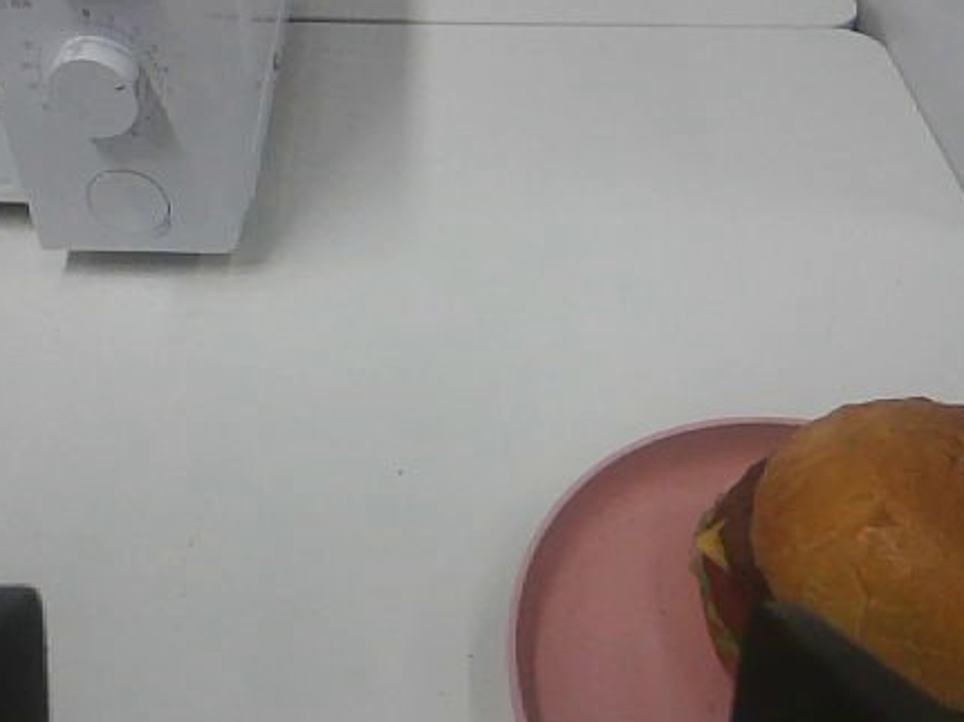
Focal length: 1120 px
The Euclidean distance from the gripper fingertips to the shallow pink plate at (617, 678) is 26 centimetres.
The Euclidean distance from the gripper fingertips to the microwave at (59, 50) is 38 centimetres.
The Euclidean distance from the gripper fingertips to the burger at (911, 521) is 23 centimetres.
